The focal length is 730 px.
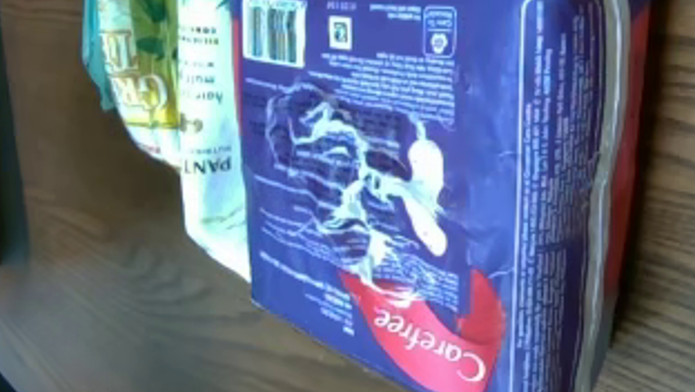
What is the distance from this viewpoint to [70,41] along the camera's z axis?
1.646 ft

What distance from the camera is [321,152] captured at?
8.05 inches

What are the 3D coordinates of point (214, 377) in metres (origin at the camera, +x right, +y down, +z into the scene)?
(-0.074, 0.105, 0.438)

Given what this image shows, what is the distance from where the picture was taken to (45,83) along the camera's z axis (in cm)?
55.1

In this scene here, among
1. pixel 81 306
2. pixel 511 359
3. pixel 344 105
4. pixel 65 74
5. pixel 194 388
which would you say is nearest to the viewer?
pixel 511 359

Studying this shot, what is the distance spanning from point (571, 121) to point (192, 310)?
12.99 inches

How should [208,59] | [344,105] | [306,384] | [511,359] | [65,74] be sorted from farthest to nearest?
[65,74] → [306,384] → [208,59] → [344,105] → [511,359]

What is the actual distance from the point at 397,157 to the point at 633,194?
7.0 centimetres

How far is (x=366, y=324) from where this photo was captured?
212mm

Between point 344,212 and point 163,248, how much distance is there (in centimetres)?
27.6

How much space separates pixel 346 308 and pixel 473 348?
0.05 metres

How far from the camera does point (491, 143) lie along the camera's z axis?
0.16 meters

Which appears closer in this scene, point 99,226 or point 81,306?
point 99,226

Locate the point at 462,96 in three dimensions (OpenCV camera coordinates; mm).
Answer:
(26, -23, 162)

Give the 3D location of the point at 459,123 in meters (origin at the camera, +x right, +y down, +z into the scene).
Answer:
(0.026, -0.017, 0.164)

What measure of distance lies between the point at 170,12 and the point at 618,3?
0.21m

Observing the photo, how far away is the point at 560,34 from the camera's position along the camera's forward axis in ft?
0.48

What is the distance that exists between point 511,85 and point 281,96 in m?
0.08

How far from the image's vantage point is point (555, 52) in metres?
0.15

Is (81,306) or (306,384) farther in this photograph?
(81,306)

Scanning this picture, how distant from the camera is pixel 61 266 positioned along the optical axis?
61.1 centimetres

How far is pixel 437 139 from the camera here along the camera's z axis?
0.17m

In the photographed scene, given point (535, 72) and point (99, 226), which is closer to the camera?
point (535, 72)
